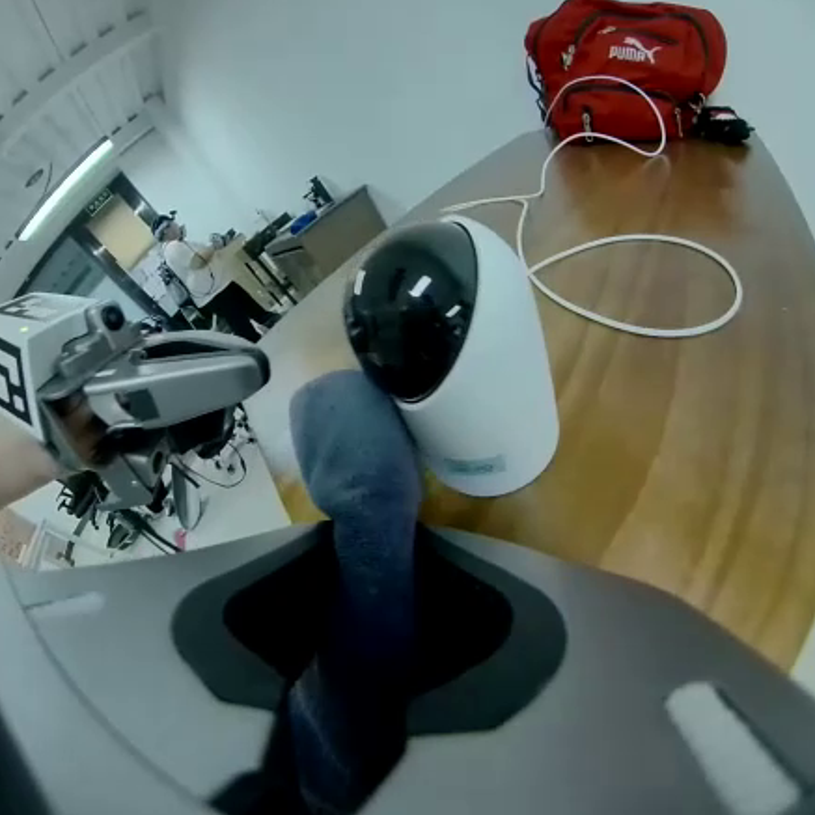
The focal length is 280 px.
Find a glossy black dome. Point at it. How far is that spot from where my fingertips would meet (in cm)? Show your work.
Where the fingertips would meet: at (361, 521), depth ≈ 10.7 cm
Glossy black dome: at (411, 295), depth ≈ 9.5 cm
Forward = object depth − fingertip depth = 9.5 − 10.7 = -1.2 cm
Right of the fingertips ≈ 1.8 cm
Down from the fingertips ≈ -8.6 cm
Total distance = √(forward² + right² + down²) = √((-1.2)² + 1.8² + (-8.6)²) = 8.9 cm
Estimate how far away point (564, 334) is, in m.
0.163
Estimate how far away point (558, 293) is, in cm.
18.6
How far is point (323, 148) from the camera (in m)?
1.238
